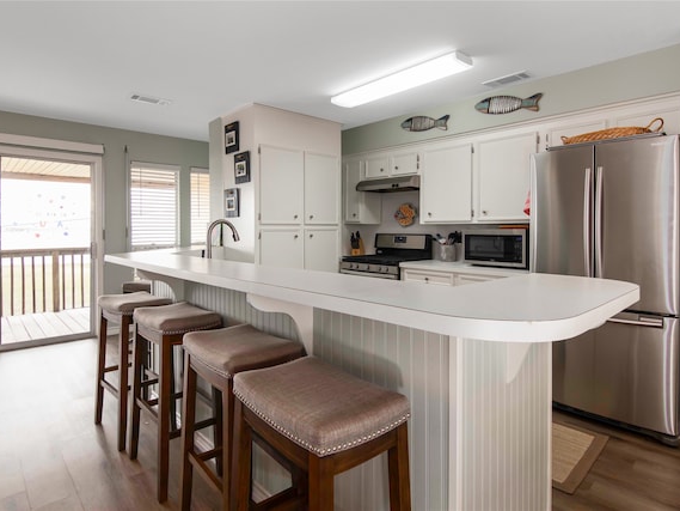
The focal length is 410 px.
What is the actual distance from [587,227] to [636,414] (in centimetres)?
118

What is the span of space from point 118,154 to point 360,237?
3.09 m

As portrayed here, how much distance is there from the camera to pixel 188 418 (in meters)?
1.67

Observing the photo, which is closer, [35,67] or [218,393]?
[218,393]

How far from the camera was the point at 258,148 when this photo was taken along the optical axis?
156 inches

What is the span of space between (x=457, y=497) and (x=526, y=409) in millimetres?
483

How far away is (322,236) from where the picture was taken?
181 inches

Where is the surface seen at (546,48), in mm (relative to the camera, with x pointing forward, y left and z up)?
(2831, -1411, 1413)

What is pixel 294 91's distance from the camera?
3634 millimetres

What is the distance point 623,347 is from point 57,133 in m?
5.52

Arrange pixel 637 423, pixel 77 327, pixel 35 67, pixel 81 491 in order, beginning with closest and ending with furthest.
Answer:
1. pixel 81 491
2. pixel 637 423
3. pixel 35 67
4. pixel 77 327

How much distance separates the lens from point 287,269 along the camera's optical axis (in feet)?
6.14

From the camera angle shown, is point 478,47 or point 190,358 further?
point 478,47

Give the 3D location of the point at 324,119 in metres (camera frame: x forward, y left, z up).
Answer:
(4.53, 0.17, 1.51)

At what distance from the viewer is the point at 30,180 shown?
437cm

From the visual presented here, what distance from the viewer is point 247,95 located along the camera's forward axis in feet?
12.1

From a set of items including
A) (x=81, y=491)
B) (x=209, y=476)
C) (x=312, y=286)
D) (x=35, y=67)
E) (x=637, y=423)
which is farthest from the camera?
(x=35, y=67)

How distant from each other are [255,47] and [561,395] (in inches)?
125

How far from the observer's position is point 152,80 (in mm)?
3308

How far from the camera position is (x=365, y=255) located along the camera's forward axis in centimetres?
503

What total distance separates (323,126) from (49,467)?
3.77m

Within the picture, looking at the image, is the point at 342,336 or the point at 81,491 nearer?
the point at 342,336

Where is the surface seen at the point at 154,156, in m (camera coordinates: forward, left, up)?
(5.12, 2.34, 1.25)
